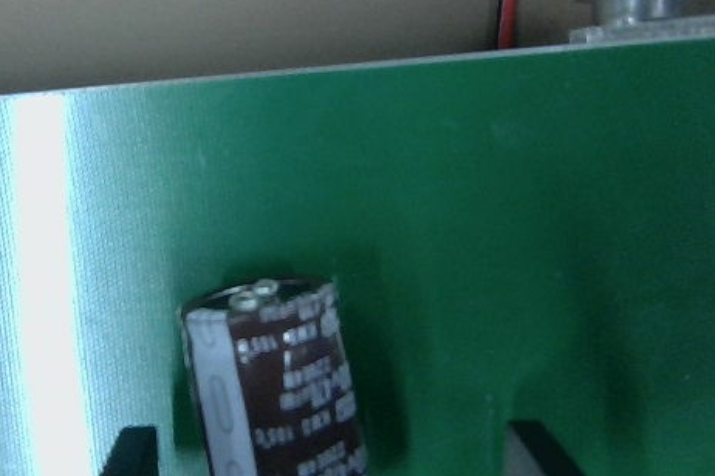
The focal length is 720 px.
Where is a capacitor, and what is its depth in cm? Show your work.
Pixel: (273, 384)
Endpoints: (205, 437), (355, 410)
Apparent size = √((355 − 205)² + (437 − 410)²) = 152 px
Physical size ≈ 3.0 cm
Depth = focal length × physical size ÷ apparent size = 720 × 3.0 ÷ 152 = 14.2 cm
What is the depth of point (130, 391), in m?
0.161
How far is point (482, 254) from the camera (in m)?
0.151
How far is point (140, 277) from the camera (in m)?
0.159
